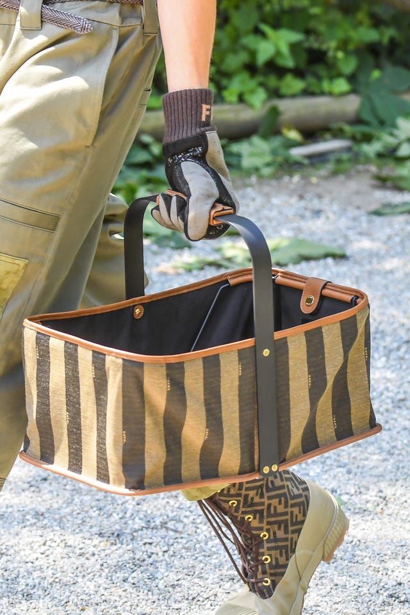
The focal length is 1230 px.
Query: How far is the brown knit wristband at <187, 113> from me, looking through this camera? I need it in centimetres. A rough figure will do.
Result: 165
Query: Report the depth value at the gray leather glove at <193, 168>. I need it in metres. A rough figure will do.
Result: 1.63
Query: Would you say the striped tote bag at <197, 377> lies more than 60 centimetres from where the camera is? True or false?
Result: true
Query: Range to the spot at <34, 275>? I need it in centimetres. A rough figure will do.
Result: 169
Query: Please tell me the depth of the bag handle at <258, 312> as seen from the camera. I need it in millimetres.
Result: 1549
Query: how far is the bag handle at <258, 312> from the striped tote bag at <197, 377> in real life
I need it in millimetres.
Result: 112
